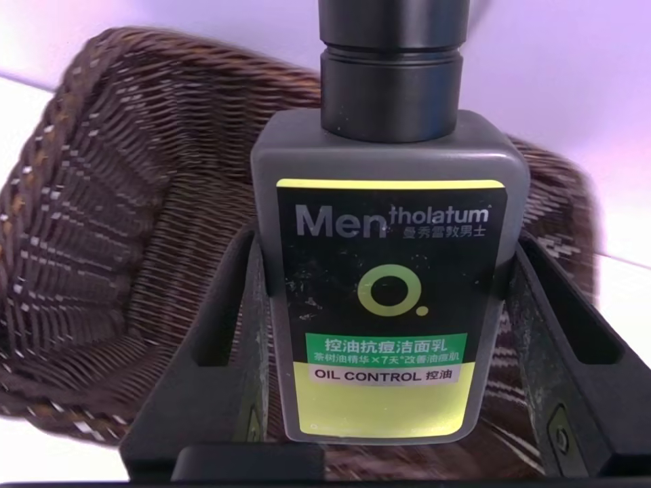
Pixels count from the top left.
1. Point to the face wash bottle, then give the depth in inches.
390,272, 5 inches
